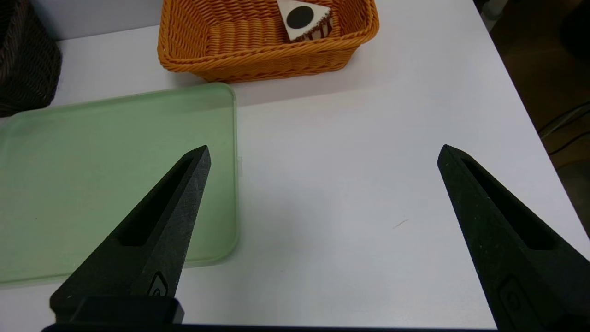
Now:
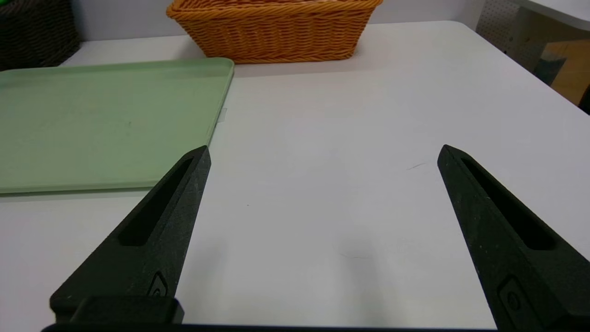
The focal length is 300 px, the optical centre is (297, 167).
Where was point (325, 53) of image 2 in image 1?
[320, 69]
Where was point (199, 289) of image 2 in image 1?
out of view
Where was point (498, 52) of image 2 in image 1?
[487, 50]
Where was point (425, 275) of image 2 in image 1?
[398, 316]
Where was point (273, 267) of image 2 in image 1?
[307, 317]
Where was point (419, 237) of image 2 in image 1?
[397, 288]
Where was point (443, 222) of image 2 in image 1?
[413, 274]
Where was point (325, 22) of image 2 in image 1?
[319, 55]
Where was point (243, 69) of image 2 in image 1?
[242, 90]
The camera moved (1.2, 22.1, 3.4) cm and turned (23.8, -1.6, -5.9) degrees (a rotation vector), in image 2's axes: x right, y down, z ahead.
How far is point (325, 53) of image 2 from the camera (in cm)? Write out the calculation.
In image 1: (320, 69)
Lens distortion: small
Corrected for the turn = (320, 69) rotated by (-23.8, 1.6, 5.9) degrees = (331, 200)
Disparity in y = 200 - 53 = 147 px
Pixels from centre = 200 - 167 = 33 px
Depth = (focal length * move down - pixels from centre * move ahead) / disparity = (300 * 22.1 - 33 * 3.4) / 147 = (6630 - 112.2) / 147 = 6517.8 / 147 = 44.3 cm
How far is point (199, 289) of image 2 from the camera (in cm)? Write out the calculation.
In image 1: out of view, so can't triangulate
Depth ≈ 19.5 cm
